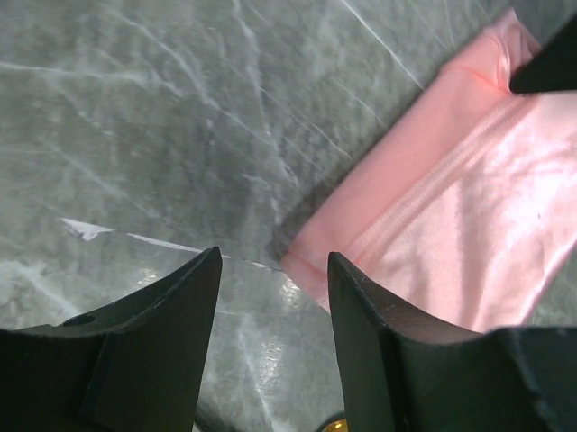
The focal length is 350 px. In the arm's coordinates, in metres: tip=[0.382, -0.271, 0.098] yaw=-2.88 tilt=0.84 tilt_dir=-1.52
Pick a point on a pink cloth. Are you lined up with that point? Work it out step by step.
Pink cloth: pixel (455, 215)
Spot straight below the gripper: (251, 237)
Offset right in the picture ≈ 0.154 m
Offset up in the picture ≈ 0.014 m
Picture right, in the arm's axes = (cos(yaw), sin(yaw)) = (cos(-2.88), sin(-2.88)) = (-0.966, -0.259)
Picture up, in the arm's axes = (-sin(yaw), cos(yaw)) = (0.259, -0.966)
Move = offset right * picture right + offset up * picture up = 0.154 * (-0.966, -0.259) + 0.014 * (0.259, -0.966) = (-0.145, -0.053) m
Goal = tip + move = (0.382, -0.271) + (-0.145, -0.053) = (0.237, -0.324) m
Length of the move = sqrt((-0.145)^2 + (-0.053)^2) = 0.154 m
Lined up (within 0.02 m)? 0.154 >= 0.02, so no
